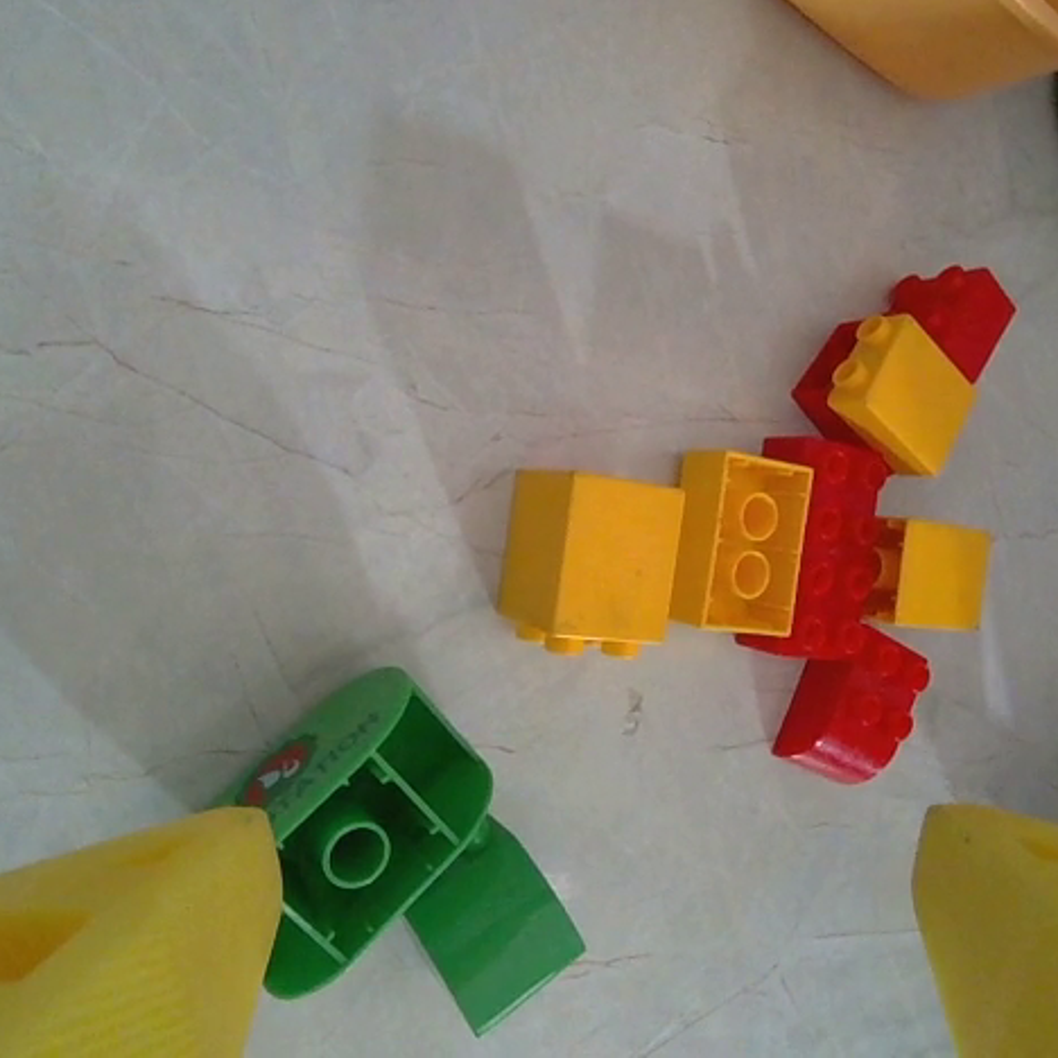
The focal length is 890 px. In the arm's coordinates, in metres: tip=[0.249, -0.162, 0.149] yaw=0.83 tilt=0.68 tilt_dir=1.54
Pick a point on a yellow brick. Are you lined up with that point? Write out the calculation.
Yellow brick: pixel (740, 554)
Where the gripper would land if lowered vertically: (294, 659)
Gap right in the image ≈ 0.112 m
Gap up in the image ≈ 0.020 m
Image right, in the arm's axes = (cos(yaw), sin(yaw)) = (cos(0.83), sin(0.83)) = (0.675, 0.738)
Image up, in the arm's axes = (-sin(yaw), cos(yaw)) = (-0.738, 0.675)
Move = gap right · image right + gap up · image up = 0.112 · (0.675, 0.738) + 0.020 · (-0.738, 0.675) = (0.061, 0.096) m
Goal = tip + move = (0.249, -0.162) + (0.061, 0.096) = (0.310, -0.066) m
Length of the move = √(0.061² + 0.096²) = 0.114 m
Lined up (within 0.02 m)? 0.114 ≥ 0.02, so no
